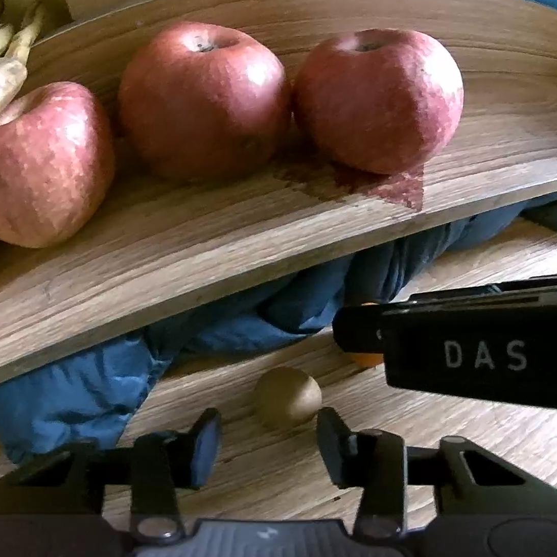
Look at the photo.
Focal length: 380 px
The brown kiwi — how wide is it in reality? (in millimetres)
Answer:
32mm
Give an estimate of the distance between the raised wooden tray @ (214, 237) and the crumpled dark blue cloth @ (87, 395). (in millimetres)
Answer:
87mm
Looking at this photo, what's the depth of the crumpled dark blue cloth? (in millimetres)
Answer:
147mm
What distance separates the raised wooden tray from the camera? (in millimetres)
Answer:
137mm
